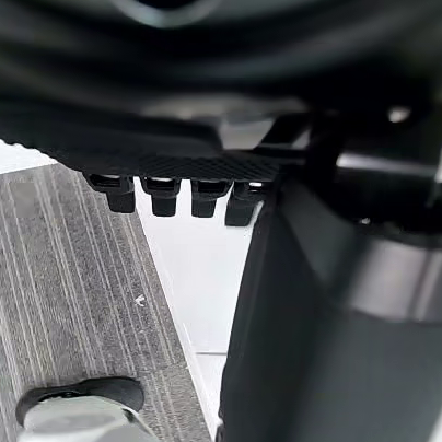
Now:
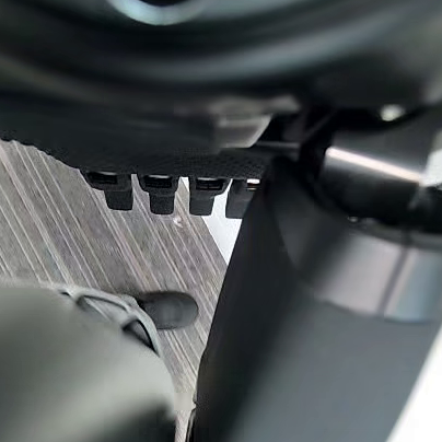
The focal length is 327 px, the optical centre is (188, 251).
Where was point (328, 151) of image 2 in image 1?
moved
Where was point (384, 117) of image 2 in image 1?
moved
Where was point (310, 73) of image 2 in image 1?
on the gripper
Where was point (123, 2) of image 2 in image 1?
moved
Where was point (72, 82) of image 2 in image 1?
on the gripper
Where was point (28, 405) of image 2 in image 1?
out of view
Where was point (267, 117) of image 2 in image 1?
on the gripper
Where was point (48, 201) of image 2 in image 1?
[9, 260]
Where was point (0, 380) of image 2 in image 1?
out of view
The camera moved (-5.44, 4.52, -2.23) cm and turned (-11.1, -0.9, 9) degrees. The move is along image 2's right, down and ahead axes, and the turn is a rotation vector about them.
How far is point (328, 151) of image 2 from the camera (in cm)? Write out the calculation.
Same point in image 1: it moved, so can't triangulate
Depth by eye ≈ 4.7 cm
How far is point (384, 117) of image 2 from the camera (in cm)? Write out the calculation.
Same point in image 1: it moved, so can't triangulate
Depth by eye ≈ 4.7 cm
